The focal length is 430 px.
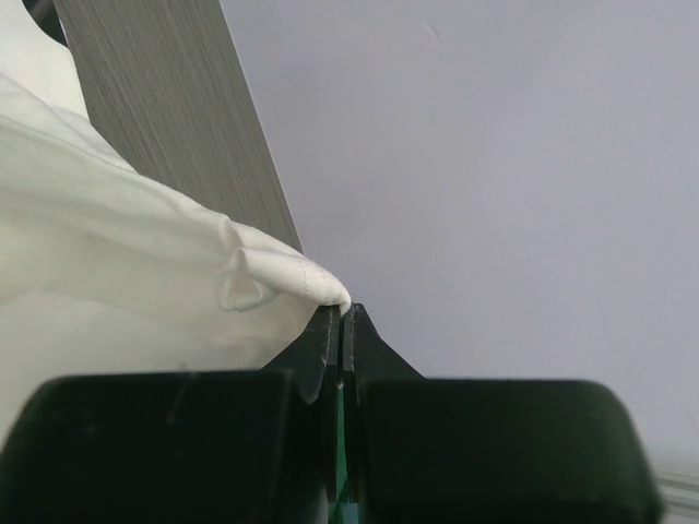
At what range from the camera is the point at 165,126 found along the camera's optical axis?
0.376m

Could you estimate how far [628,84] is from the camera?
32.8cm

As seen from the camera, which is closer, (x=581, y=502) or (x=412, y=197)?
(x=581, y=502)

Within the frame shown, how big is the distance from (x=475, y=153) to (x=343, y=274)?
8.88 inches

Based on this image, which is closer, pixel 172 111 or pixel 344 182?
pixel 172 111

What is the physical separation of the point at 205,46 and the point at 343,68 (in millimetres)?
138

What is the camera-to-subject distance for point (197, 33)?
40.9 cm

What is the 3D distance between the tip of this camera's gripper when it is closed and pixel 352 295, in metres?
0.407

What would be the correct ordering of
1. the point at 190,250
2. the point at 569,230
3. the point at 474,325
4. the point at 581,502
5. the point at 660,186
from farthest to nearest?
the point at 474,325 > the point at 569,230 > the point at 660,186 > the point at 190,250 > the point at 581,502

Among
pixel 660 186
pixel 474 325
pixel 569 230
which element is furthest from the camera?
pixel 474 325

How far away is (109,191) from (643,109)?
376mm

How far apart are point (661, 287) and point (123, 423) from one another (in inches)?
18.32

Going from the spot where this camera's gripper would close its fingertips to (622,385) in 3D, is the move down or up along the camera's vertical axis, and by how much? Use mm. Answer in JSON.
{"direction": "down", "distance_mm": 114}

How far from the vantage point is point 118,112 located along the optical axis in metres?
0.338

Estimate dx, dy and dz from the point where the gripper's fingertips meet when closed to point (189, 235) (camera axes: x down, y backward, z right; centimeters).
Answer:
(-2.9, -3.6, -6.7)

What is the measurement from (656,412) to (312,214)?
43.4 centimetres

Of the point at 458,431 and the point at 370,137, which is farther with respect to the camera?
the point at 370,137

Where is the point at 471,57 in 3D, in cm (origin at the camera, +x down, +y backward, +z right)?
(-17.6, -36.6, 10.4)

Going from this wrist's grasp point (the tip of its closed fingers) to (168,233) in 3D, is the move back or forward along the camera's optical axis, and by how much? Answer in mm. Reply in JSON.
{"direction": "forward", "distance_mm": 38}

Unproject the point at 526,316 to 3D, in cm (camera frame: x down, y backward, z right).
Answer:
(5.9, -46.0, 19.0)

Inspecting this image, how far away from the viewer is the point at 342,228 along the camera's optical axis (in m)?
0.511

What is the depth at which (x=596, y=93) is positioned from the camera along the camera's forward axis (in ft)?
1.113

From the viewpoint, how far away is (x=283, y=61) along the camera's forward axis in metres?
0.441

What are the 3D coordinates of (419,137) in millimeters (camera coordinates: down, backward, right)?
(-122, -418, 67)

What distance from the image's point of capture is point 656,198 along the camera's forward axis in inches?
14.00

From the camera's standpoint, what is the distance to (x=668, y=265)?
0.376m

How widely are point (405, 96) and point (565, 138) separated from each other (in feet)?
0.483
